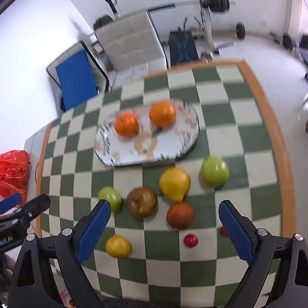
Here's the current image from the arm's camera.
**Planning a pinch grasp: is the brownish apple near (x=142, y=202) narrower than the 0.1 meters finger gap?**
Yes

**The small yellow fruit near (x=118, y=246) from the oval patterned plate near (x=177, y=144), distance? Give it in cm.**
26.2

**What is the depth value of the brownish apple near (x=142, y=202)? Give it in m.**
0.269

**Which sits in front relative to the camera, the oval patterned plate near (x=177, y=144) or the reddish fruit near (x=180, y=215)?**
reddish fruit

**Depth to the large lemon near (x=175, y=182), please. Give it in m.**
0.262

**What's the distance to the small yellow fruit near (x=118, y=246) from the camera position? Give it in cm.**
26.2

